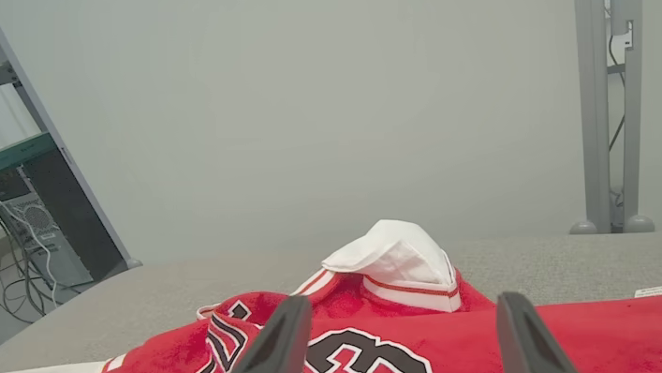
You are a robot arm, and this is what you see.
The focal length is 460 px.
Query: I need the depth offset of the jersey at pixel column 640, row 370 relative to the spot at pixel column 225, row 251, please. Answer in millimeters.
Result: -766mm.
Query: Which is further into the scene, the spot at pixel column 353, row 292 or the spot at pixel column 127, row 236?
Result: The spot at pixel column 127, row 236.
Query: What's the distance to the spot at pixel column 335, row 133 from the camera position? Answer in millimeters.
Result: 758mm.
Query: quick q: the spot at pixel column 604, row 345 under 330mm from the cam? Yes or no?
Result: Yes.
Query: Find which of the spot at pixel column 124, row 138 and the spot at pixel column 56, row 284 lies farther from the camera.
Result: The spot at pixel column 56, row 284.
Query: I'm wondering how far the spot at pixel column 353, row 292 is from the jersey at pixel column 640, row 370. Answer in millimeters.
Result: 199mm.
